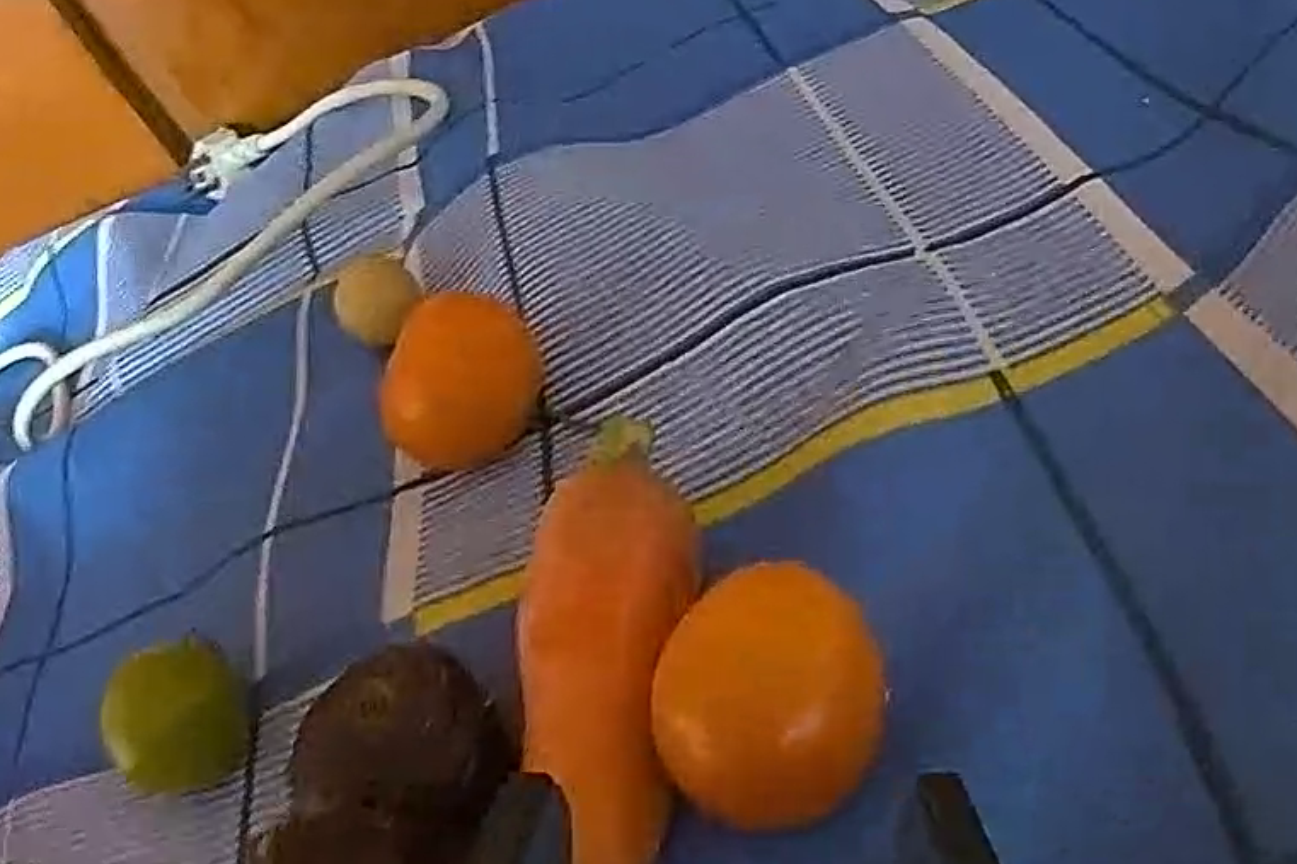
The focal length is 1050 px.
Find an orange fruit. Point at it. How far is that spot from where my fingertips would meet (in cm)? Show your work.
Where the fingertips would meet: pixel (741, 804), depth ≈ 12.9 cm
Orange fruit: pixel (767, 696), depth ≈ 13.9 cm
Forward = object depth - fingertip depth = 13.9 - 12.9 = 1.0 cm
Right of the fingertips ≈ 0.4 cm
Down from the fingertips ≈ -1.2 cm
Straight-line distance = √(forward² + right² + down²) = √(1.0² + 0.4² + (-1.2)²) = 1.6 cm
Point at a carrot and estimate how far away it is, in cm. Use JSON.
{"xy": [605, 595], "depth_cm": 16.5}
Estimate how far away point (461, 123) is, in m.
0.34
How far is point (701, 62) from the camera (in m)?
0.32
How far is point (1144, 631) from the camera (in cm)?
14.6
